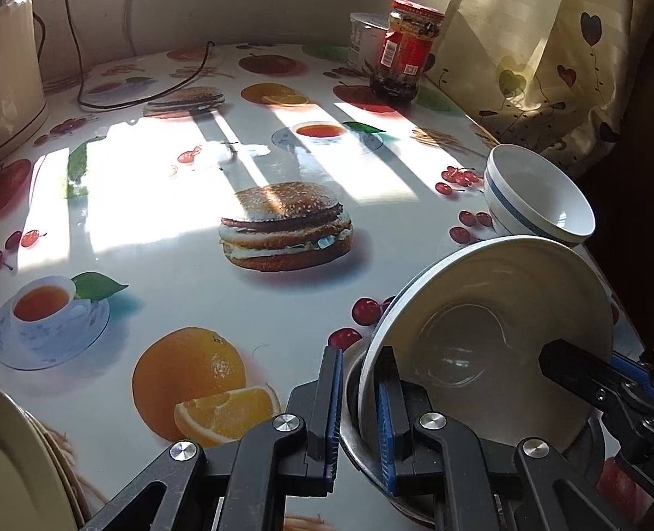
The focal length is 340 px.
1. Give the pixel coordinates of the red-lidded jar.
(x=406, y=52)
